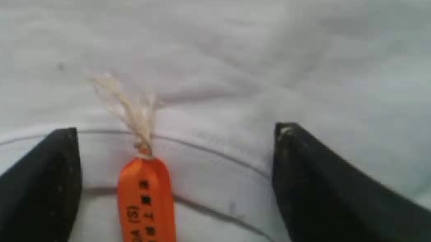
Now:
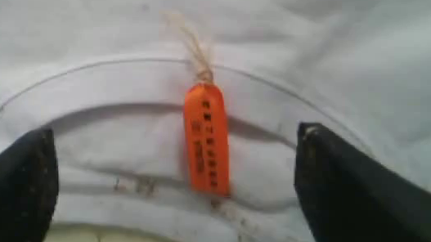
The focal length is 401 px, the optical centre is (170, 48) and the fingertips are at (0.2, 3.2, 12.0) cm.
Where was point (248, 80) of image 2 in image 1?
[191, 151]
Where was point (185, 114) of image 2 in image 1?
[119, 198]
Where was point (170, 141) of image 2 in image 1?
[100, 234]
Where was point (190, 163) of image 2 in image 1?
out of view
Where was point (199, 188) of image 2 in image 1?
out of view
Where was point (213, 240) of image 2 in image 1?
out of view
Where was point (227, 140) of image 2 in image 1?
[173, 227]
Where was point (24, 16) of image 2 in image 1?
out of view
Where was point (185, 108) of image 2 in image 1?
[118, 190]
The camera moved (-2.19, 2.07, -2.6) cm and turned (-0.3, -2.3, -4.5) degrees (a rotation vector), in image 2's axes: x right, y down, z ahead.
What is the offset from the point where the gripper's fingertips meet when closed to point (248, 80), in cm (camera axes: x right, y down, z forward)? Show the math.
Same point in image 1: (191, 151)
Lens distortion: small
Without the rotation = (191, 151) rotated by (0.3, 2.3, 4.5) degrees = (199, 151)
Disparity in y = 151 - 80 = 71 px
Pixels from centre = 151 - 48 = 103 px
Depth = (focal length * move down - pixels from centre * move ahead) / disparity = (401 * 2.07 - 103 * (-2.6)) / 71 = (830.07 - (-267.8)) / 71 = 1097.87 / 71 = 15.5 cm
Right of the camera = (x - centre x) * depth / focal length = (248 - 170) * 15.5 / 401 = 3.0 cm
Down from the camera = (y - centre y) * depth / focal length = (80 - 48) * 15.5 / 401 = 1.2 cm
From the fingertips = (right, down, depth) - fingertips = (3.0, 1.2, 15.5) - (0.2, 3.2, 12.0) = (2.8, -2.0, 3.5) cm
Between the fingers? no
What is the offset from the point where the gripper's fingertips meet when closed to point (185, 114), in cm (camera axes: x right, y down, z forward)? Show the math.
Same point in image 1: (119, 198)
Lens distortion: small
Without the rotation = (119, 198) rotated by (0.3, 2.3, 4.5) degrees = (124, 191)
Disparity in y = 191 - 114 = 77 px
Pixels from centre = 191 - 48 = 143 px
Depth = (focal length * move down - pixels from centre * move ahead) / disparity = (401 * 2.07 - 143 * (-2.6)) / 77 = (830.07 - (-371.8)) / 77 = 1201.87 / 77 = 15.6 cm
Right of the camera = (x - centre x) * depth / focal length = (185 - 170) * 15.6 / 401 = 0.6 cm
Down from the camera = (y - centre y) * depth / focal length = (114 - 48) * 15.6 / 401 = 2.6 cm
From the fingertips = (right, down, depth) - fingertips = (0.6, 2.6, 15.6) - (0.2, 3.2, 12.0) = (0.4, -0.6, 3.6) cm
Between the fingers? no
